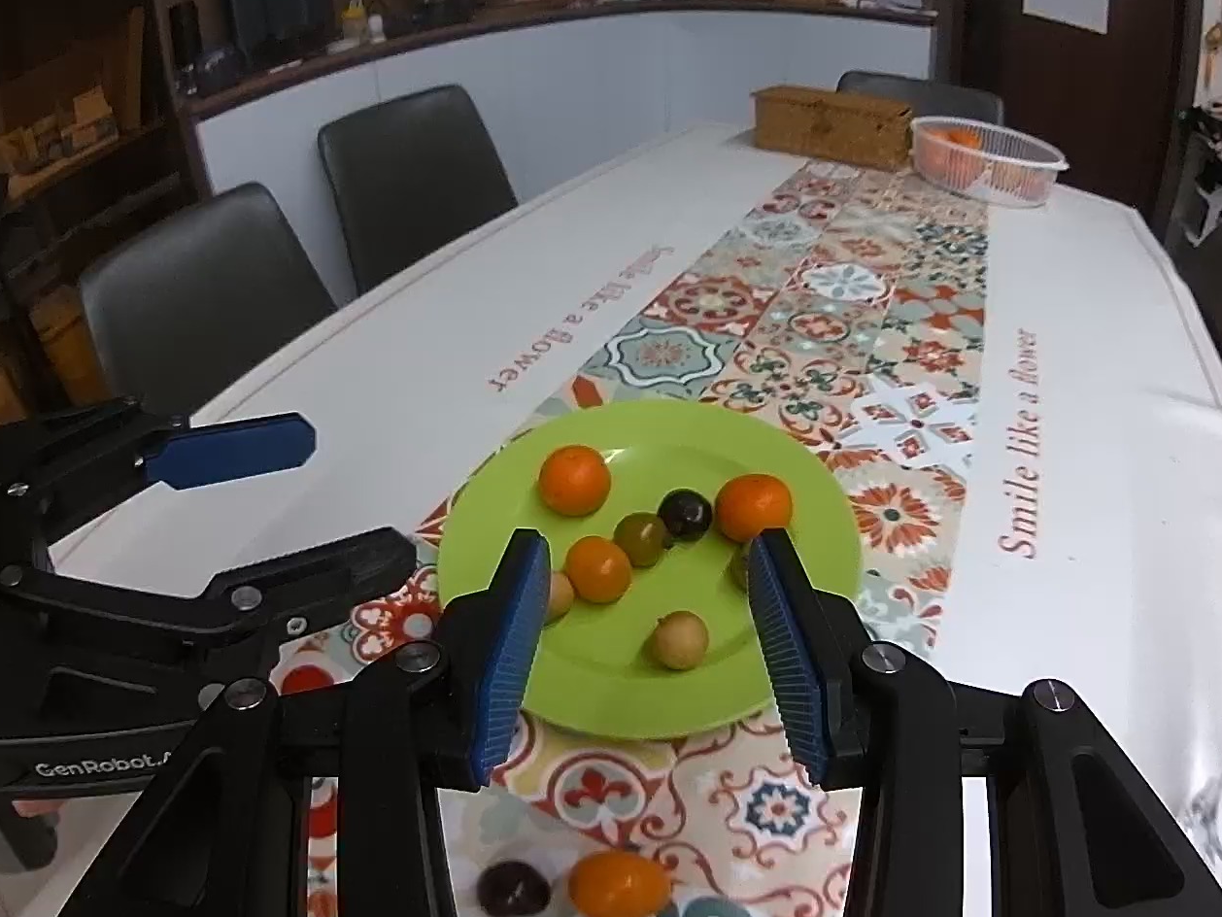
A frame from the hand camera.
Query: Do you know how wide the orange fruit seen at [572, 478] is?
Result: around 40 mm
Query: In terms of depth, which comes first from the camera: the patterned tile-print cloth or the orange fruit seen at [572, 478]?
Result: the orange fruit
